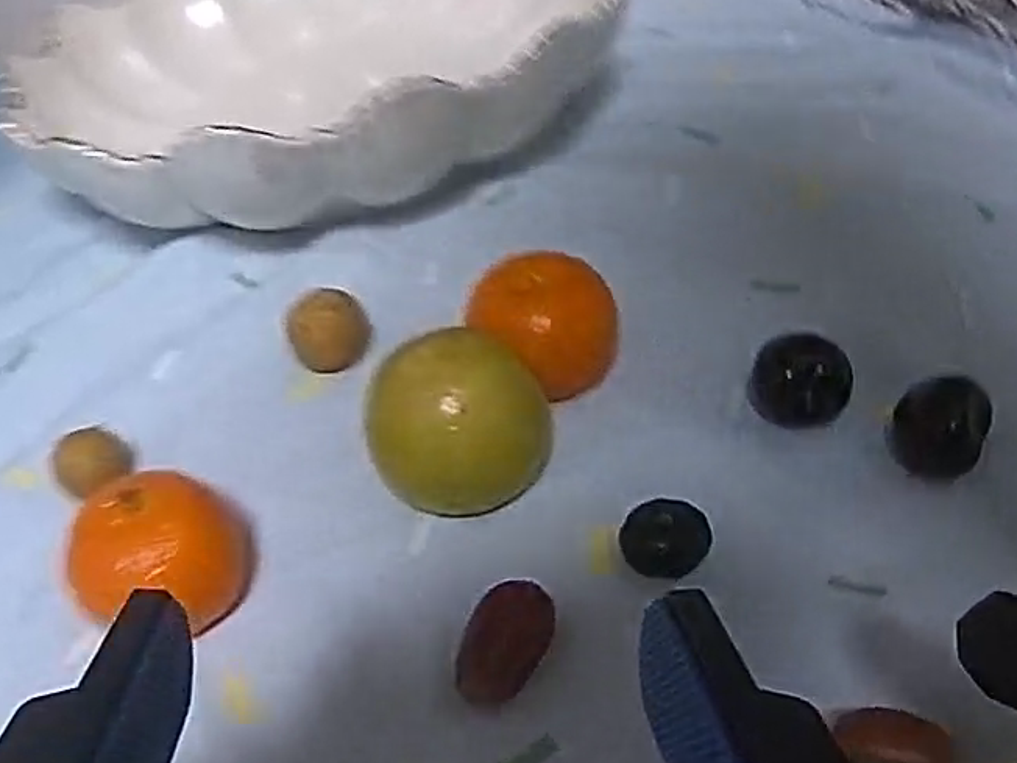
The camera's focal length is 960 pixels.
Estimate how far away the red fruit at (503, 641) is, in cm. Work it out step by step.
Physical span: about 3.1 cm
Opposite edges: (466, 701), (539, 585)
Span in pixels = sqrt((539 - 466)^2 + (701 - 585)^2) = 137 px
Depth = focal length * physical span / span in pixels = 960 * 3.1 / 137 = 21.7 cm
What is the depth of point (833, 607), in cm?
20.7
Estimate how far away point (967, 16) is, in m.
0.445
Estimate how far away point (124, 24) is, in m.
0.471
